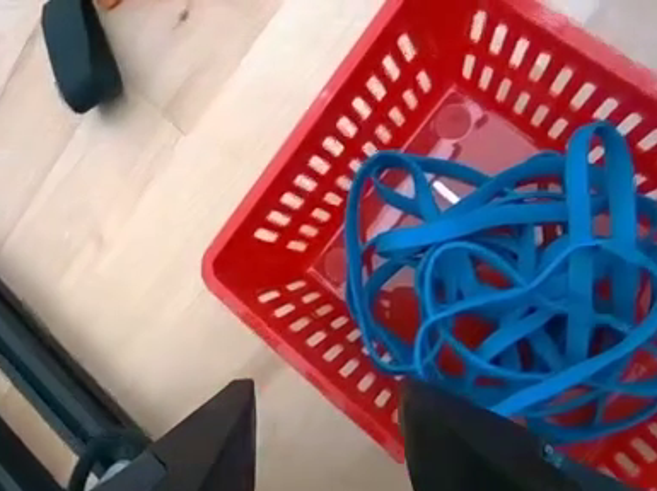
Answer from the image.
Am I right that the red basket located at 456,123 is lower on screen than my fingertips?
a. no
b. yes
a
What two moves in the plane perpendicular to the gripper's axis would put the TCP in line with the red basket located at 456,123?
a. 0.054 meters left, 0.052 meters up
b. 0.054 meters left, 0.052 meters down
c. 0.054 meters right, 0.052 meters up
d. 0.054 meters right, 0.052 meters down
c
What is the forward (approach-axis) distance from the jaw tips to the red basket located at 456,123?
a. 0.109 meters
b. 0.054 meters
a
